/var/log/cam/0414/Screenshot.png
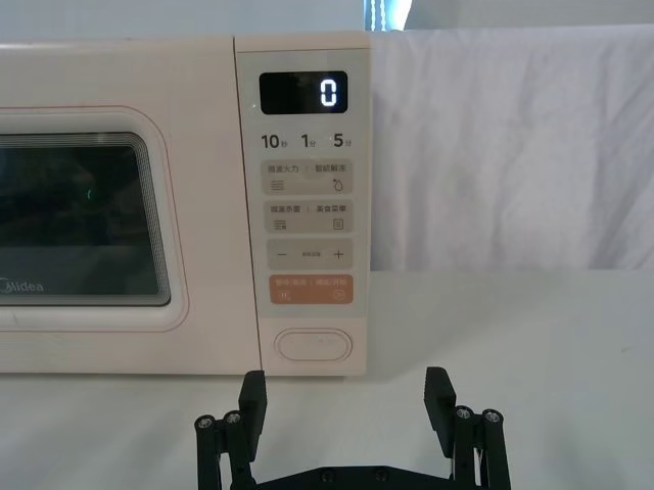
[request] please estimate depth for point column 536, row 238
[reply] 58.9 centimetres
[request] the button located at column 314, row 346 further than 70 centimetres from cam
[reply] no
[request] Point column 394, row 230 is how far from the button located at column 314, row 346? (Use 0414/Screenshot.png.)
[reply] 33.4 centimetres
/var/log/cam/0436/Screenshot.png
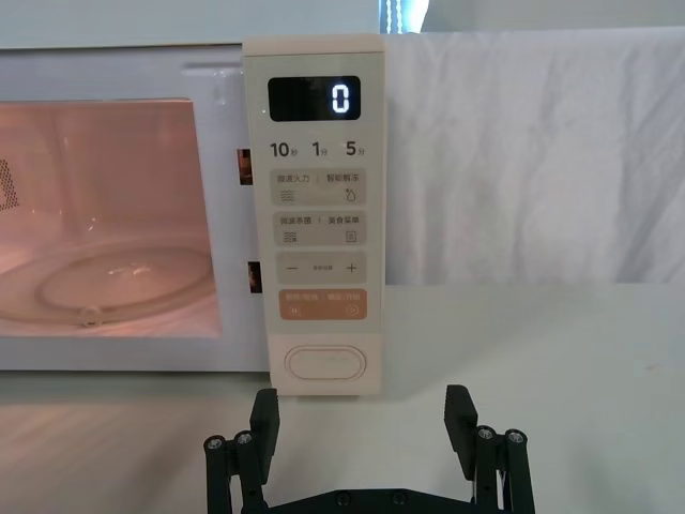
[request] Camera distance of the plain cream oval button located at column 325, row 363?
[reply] 29.6 centimetres
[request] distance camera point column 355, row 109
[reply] 23.9 centimetres
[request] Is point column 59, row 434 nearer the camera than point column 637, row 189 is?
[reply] yes
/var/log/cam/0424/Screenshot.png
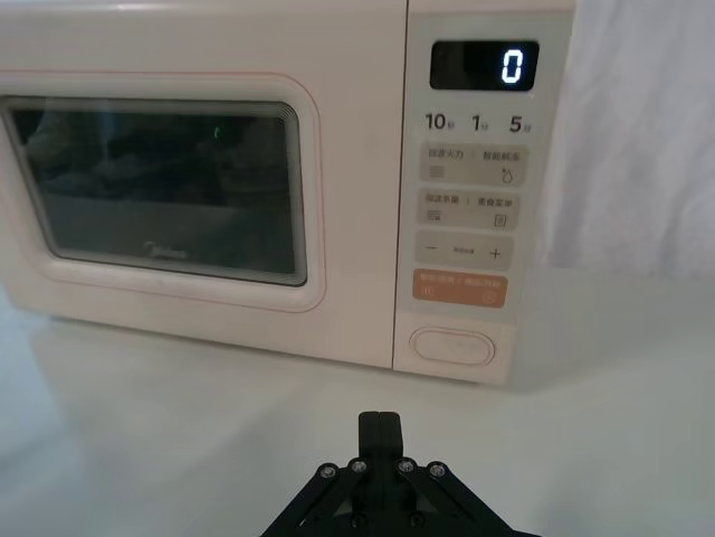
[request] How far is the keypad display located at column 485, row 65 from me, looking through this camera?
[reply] 22.0 centimetres
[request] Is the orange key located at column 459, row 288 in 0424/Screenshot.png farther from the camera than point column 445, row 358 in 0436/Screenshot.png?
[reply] no
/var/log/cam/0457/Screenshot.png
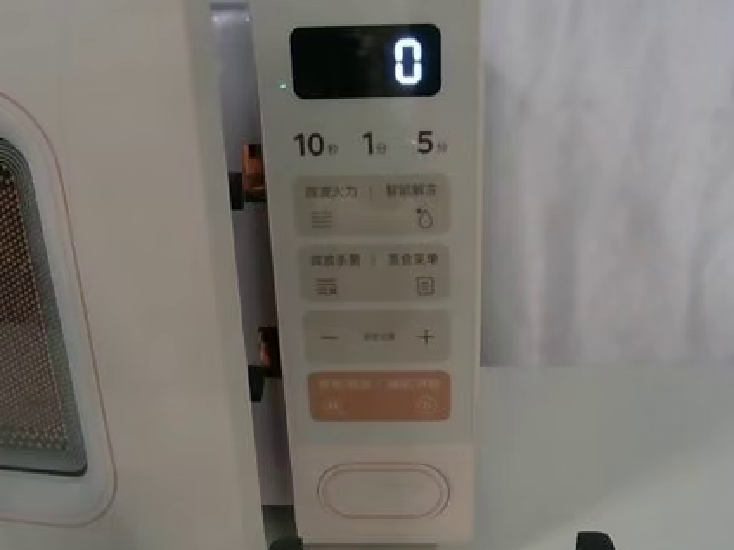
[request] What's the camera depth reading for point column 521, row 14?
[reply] 52.8 centimetres
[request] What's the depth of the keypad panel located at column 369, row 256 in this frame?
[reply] 26.2 centimetres
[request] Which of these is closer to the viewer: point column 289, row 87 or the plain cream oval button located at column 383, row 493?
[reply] point column 289, row 87
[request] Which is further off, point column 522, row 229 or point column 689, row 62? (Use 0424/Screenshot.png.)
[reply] point column 689, row 62
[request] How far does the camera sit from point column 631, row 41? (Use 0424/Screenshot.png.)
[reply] 45.5 centimetres
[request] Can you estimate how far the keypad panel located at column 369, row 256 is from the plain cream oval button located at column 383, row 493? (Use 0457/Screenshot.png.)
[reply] 10.6 centimetres
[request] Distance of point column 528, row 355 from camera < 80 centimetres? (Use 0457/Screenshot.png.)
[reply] yes
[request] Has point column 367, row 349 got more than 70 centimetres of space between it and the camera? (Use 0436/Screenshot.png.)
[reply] no
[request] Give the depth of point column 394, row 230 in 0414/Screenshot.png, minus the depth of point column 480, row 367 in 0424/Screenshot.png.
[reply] 29.3 centimetres
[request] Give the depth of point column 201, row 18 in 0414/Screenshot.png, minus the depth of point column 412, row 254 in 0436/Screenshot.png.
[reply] 9.7 centimetres
